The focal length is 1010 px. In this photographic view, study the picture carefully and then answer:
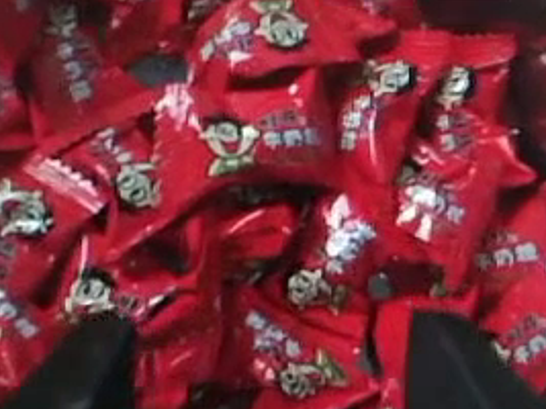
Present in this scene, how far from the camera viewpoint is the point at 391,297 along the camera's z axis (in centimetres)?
23.6

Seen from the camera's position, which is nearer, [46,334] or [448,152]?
[46,334]

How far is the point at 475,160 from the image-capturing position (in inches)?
8.95

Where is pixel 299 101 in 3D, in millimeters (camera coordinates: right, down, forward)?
(6, -23, 220)

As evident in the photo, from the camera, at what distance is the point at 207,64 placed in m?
0.227

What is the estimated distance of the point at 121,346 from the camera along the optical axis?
107 mm

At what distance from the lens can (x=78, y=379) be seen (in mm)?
99

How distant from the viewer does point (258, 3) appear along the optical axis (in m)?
0.228

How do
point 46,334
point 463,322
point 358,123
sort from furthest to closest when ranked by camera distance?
point 358,123, point 46,334, point 463,322

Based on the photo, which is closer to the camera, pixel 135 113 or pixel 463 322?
pixel 463 322

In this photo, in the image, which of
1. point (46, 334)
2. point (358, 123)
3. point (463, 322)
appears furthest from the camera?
point (358, 123)

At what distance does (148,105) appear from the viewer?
0.234 metres

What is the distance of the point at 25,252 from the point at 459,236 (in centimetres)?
9.4

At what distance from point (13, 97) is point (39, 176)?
0.020 m

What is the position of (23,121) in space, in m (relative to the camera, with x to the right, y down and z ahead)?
(-0.057, -0.019, 0.229)

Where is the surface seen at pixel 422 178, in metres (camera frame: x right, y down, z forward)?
(0.034, -0.006, 0.227)

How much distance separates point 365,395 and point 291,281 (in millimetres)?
29

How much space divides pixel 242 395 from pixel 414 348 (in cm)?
11.4

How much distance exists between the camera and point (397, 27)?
9.48 inches

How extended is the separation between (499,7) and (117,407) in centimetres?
16.1

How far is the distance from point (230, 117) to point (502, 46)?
0.221 feet

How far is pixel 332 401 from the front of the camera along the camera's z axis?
0.714ft
